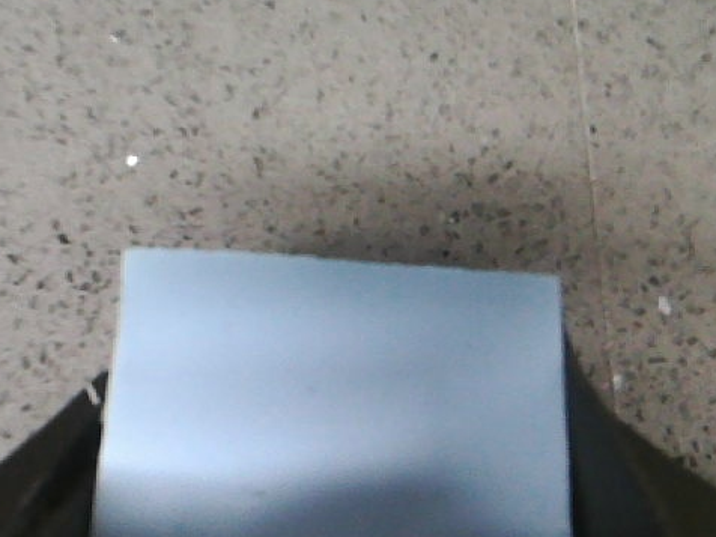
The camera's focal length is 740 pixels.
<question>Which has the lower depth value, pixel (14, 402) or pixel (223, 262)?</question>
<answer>pixel (223, 262)</answer>
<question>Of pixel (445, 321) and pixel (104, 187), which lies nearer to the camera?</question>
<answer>pixel (445, 321)</answer>
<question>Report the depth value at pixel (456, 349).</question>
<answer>9.9 centimetres</answer>
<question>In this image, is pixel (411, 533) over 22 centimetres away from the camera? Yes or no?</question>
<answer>no</answer>
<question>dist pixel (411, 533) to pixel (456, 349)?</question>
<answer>2.3 centimetres</answer>
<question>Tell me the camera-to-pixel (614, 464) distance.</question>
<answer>8.6 centimetres</answer>
